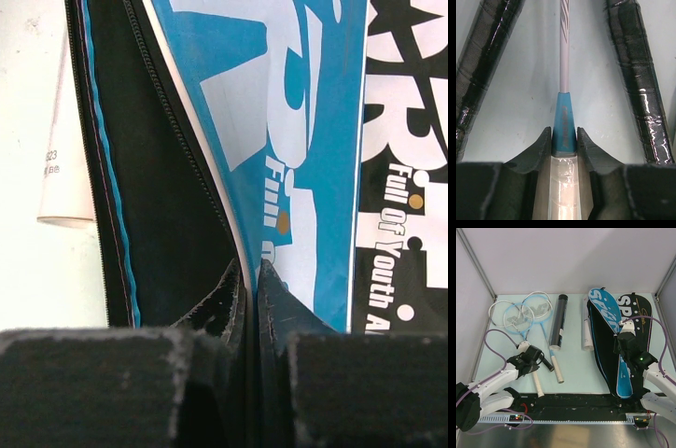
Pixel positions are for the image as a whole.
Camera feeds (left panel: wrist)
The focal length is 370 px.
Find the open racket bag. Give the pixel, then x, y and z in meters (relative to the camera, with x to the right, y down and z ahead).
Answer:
(438, 187), at (0.171, -0.030, 0.277)

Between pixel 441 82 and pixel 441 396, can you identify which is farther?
pixel 441 82

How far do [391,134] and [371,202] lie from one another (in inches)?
2.36

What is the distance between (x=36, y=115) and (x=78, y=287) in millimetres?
157

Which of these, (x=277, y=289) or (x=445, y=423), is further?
(x=277, y=289)

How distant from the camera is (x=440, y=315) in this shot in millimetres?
263

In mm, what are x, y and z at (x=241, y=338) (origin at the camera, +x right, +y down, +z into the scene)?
(4, 24, 78)

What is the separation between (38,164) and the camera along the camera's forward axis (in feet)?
1.07

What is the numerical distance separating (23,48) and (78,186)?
18.2cm

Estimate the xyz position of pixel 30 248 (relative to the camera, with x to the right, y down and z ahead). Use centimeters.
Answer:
(-16.1, 2.1, 31.6)

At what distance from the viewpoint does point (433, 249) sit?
270mm

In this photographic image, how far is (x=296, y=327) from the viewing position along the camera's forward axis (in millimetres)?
80

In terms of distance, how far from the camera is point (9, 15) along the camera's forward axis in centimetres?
35.2

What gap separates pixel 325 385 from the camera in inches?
1.21

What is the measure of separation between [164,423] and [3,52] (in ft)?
1.34

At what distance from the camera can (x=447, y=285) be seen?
0.27m

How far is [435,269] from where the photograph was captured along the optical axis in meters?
0.27

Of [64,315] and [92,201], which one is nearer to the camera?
[92,201]
